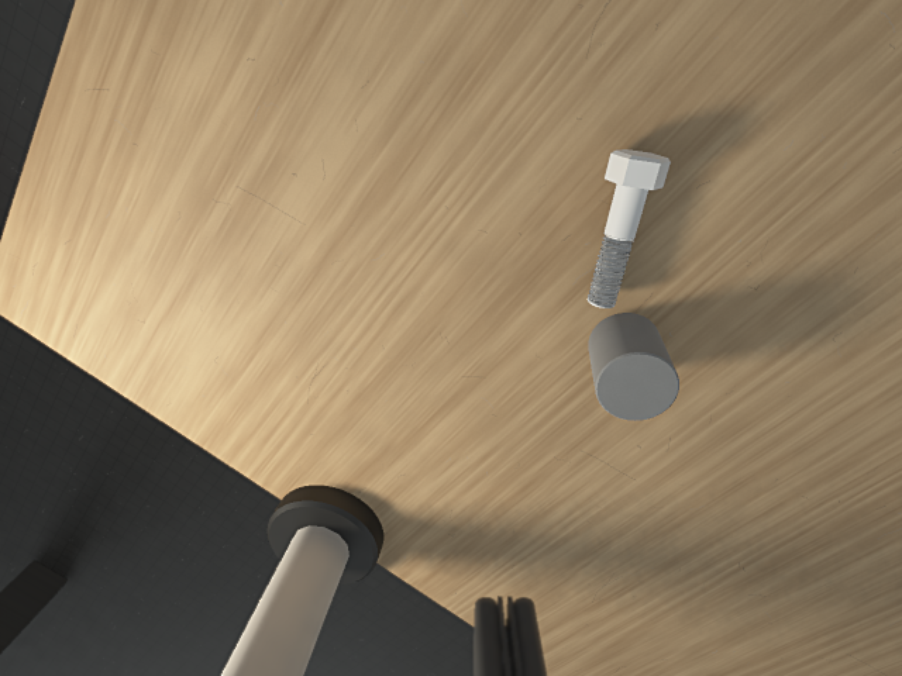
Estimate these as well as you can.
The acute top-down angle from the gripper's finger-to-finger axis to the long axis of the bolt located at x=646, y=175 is 84°.
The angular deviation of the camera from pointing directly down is 28°.
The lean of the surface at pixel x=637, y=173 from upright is 90°.
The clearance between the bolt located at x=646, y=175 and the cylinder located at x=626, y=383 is 11 mm.
